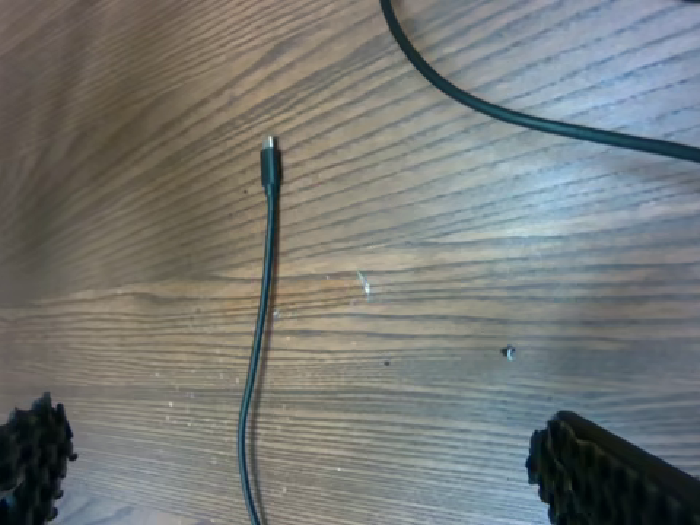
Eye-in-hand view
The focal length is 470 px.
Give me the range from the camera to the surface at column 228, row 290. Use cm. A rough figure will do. 28 centimetres
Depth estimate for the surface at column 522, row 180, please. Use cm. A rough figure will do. 21 centimetres
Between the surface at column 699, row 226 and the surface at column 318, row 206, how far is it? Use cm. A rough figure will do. 16 centimetres
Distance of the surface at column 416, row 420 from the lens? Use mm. 237 millimetres
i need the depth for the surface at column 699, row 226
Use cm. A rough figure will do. 18 centimetres
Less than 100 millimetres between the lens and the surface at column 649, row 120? nope
